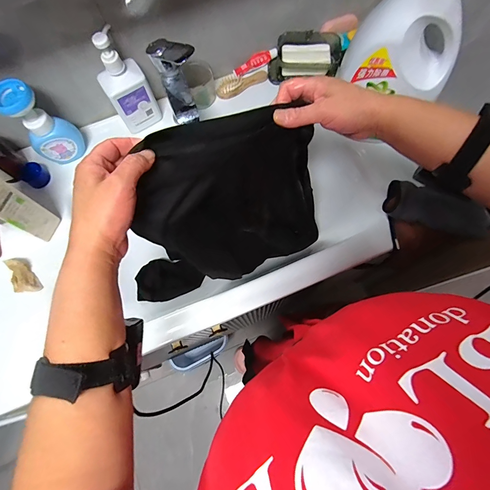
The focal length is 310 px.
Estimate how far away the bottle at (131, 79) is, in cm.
57.8
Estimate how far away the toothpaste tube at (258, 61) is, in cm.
69.1
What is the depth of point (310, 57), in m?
0.643
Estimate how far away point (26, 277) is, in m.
0.551
